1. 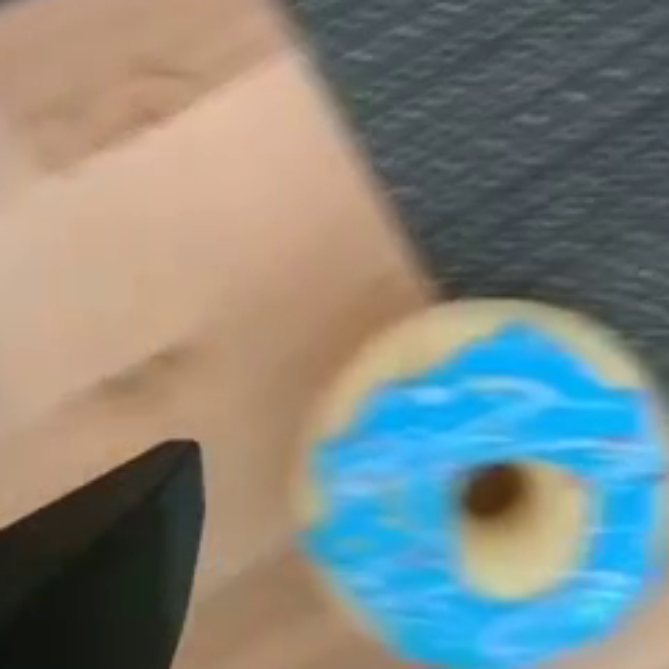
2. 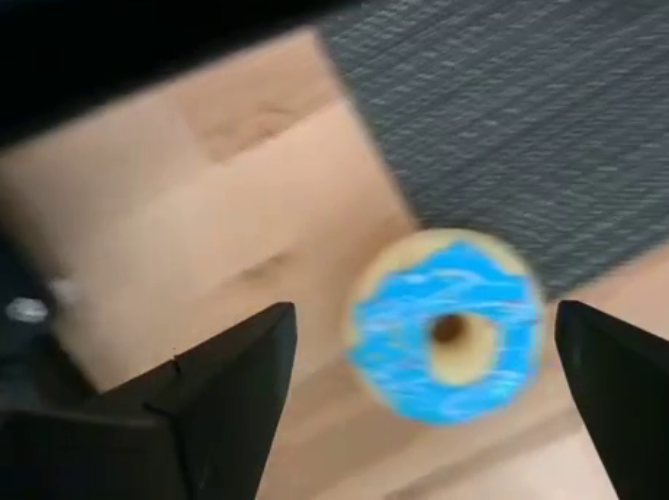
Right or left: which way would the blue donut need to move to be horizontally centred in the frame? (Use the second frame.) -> Left
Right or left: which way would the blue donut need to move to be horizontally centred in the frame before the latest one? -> Left
